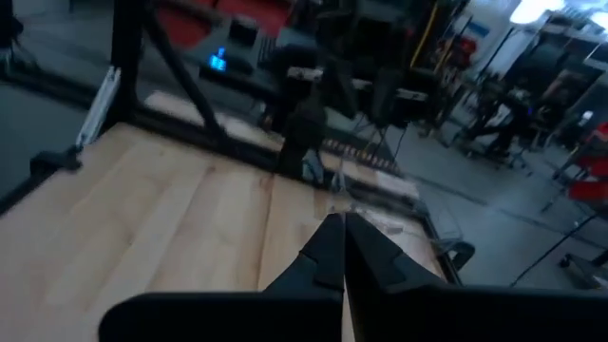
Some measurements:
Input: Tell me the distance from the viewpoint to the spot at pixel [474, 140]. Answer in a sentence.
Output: That's 446.5 centimetres.
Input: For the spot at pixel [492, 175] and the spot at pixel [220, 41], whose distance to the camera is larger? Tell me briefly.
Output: The spot at pixel [492, 175], by depth.
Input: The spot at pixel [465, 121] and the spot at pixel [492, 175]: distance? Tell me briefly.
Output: Best guess: 99.3 centimetres.
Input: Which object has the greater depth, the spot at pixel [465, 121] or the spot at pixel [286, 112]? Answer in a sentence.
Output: My answer is the spot at pixel [465, 121].
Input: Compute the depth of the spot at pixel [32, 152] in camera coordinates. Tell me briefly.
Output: About 48.4 centimetres from the camera.
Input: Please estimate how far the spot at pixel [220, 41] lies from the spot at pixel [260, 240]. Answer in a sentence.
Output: It comes to 83.1 centimetres.
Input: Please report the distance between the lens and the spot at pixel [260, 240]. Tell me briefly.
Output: Looks like 51.7 centimetres.
